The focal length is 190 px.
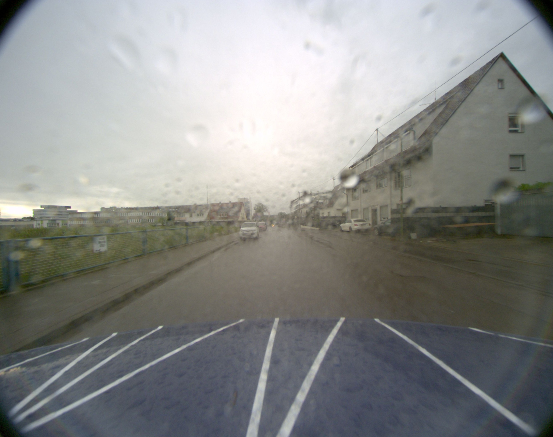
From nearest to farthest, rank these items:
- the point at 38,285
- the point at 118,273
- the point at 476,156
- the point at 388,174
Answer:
the point at 38,285 → the point at 118,273 → the point at 476,156 → the point at 388,174

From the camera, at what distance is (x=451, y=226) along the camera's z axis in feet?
36.9

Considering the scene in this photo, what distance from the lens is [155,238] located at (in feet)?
30.0

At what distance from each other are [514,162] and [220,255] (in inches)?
819

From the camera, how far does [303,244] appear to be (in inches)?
498

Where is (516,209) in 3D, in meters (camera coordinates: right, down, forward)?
(12.67, -0.58, 10.31)

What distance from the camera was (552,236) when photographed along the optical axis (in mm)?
9011

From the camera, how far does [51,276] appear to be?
4849 mm

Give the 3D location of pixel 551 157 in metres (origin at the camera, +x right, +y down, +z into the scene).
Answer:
(19.21, -4.40, 13.61)

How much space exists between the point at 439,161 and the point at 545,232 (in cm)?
640

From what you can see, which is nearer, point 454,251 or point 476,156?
point 454,251

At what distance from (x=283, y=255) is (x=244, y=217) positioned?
60948mm

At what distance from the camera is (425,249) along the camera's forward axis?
9435 mm

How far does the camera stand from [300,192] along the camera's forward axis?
50.8 metres

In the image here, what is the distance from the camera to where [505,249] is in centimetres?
801

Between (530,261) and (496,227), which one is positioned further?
(496,227)

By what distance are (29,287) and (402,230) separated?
14.5 m

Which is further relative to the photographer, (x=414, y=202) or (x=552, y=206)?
(x=414, y=202)

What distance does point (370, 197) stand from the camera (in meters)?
22.2

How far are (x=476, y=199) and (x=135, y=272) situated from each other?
65.4 feet

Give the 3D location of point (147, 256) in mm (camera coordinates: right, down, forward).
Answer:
(-5649, 1540, 8438)

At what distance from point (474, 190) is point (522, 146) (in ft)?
15.1

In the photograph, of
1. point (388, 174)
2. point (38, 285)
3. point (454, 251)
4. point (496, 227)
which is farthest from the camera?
point (388, 174)
